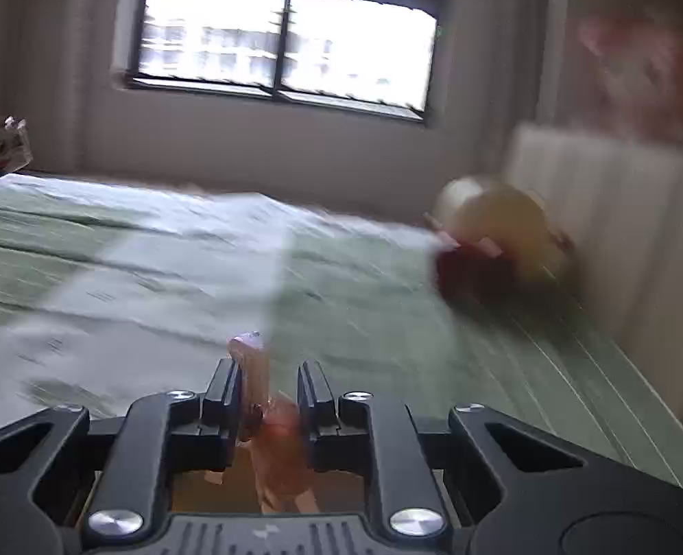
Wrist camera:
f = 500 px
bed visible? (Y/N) Y
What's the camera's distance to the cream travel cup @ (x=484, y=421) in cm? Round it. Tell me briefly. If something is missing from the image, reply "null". null
